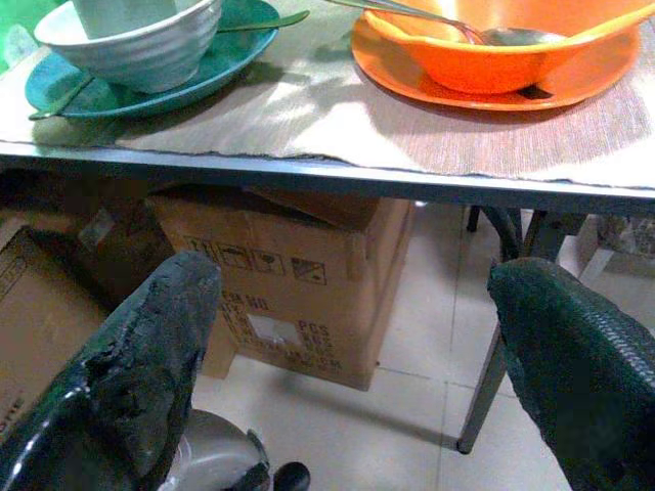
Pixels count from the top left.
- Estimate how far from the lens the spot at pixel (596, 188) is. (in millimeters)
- It's 229 millimeters away.
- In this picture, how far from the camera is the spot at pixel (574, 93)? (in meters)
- About 0.272 meters.
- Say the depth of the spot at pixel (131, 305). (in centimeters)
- That's 7.1 centimeters.
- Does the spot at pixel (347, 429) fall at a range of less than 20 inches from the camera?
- no
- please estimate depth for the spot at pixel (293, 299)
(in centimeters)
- I'd say 67.4 centimeters.
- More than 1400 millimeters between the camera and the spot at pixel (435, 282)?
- no
